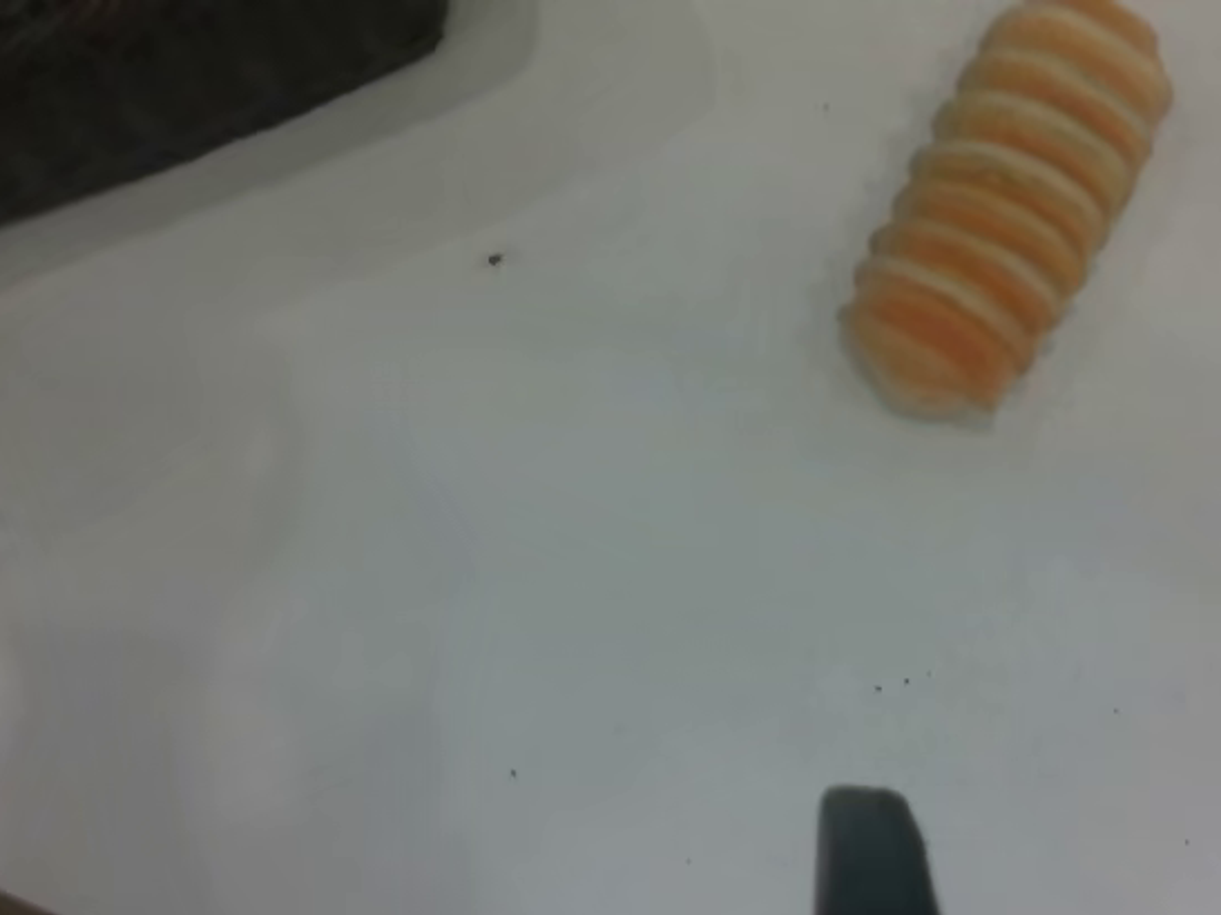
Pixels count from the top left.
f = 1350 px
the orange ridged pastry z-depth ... 41.2 cm
